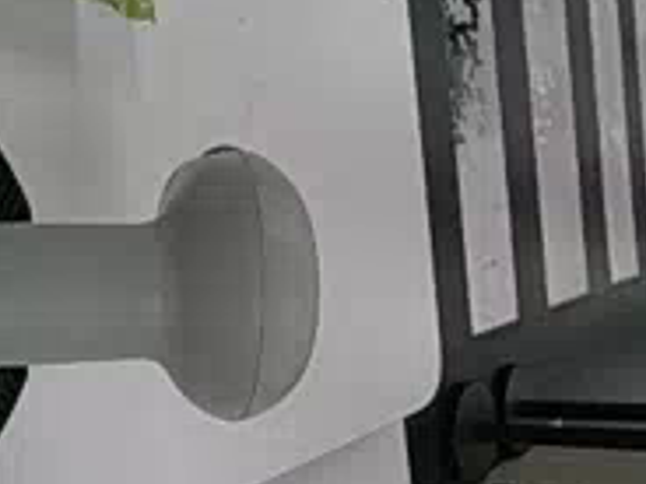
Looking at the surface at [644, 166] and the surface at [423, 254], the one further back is the surface at [644, 166].
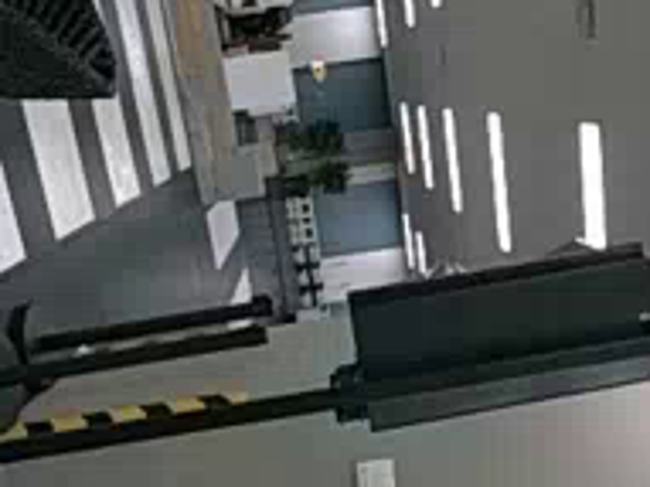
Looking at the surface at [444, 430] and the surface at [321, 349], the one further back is the surface at [321, 349].
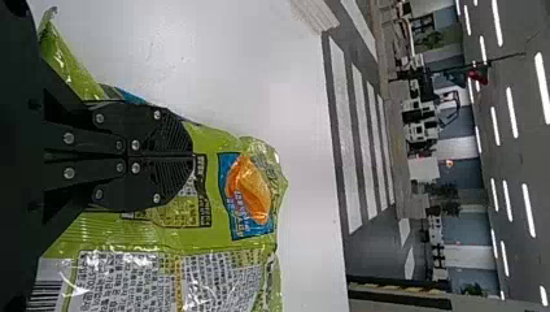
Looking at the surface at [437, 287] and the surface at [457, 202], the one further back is the surface at [457, 202].
